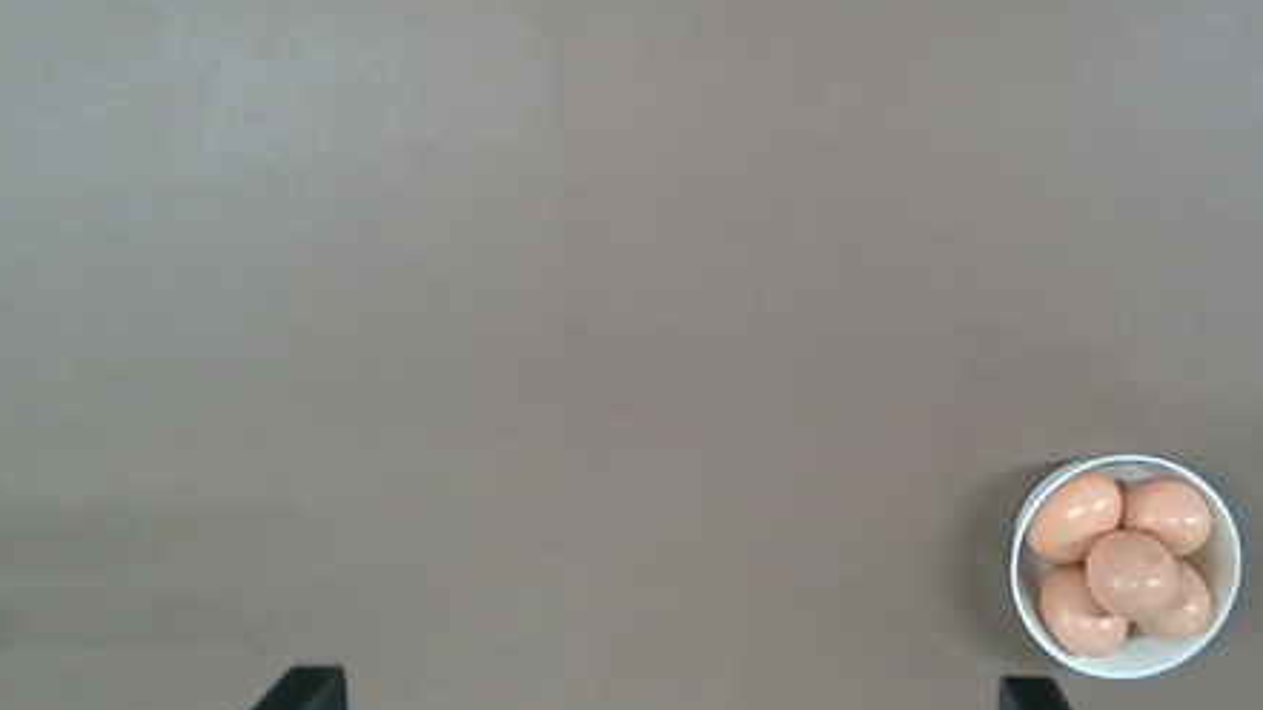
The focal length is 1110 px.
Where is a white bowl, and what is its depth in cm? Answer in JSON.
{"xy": [1144, 654], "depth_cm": 57.7}
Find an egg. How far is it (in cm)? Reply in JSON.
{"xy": [1081, 511], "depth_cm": 56.8}
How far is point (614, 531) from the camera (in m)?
0.615
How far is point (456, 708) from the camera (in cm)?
62.5
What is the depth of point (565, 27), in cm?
59.0
